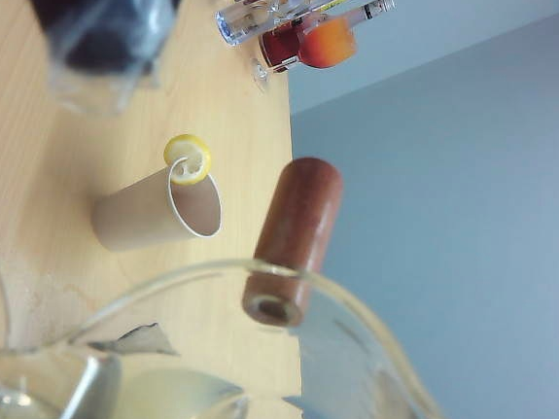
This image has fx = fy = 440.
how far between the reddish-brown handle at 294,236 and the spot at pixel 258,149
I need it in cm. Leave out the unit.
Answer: 69.2
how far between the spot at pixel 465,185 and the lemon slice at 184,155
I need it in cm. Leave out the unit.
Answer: 176.6
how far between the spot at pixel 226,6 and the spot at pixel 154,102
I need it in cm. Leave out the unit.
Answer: 40.8
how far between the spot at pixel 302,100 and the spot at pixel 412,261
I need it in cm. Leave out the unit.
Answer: 127.6
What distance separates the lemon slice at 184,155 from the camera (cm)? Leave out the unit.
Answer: 38.4
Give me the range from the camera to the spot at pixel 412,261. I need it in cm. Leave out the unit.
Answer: 186.6
